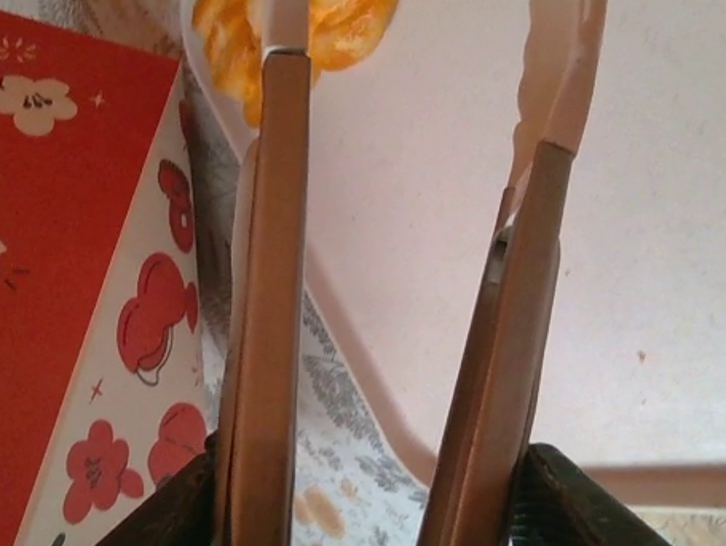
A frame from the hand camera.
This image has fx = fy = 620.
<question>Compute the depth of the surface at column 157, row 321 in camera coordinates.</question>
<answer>30.0 centimeters</answer>
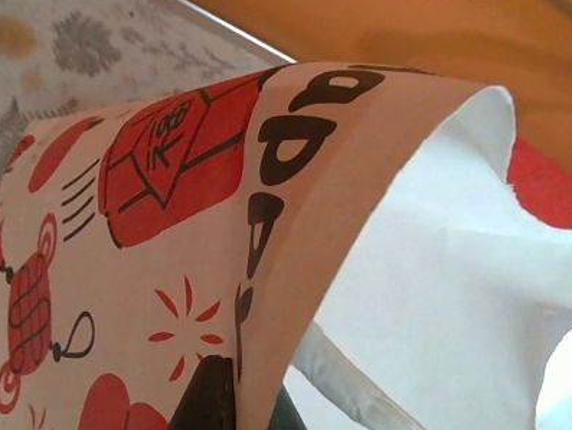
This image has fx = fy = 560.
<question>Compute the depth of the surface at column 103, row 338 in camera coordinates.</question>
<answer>12.3 centimeters</answer>
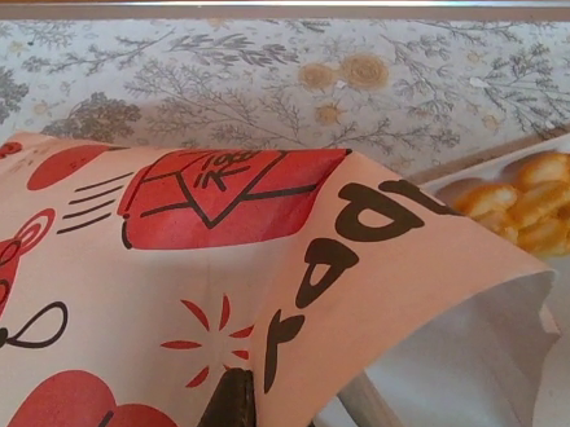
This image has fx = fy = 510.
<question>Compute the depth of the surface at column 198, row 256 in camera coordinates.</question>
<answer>14.2 centimeters</answer>
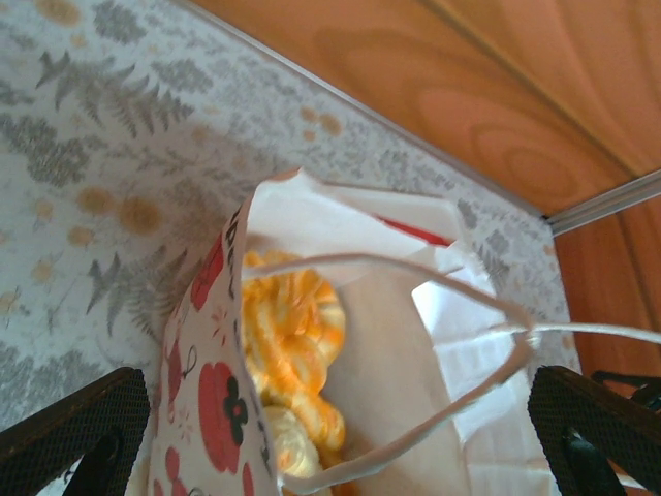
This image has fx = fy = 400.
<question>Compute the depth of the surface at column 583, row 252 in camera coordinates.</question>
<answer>89.6 centimeters</answer>
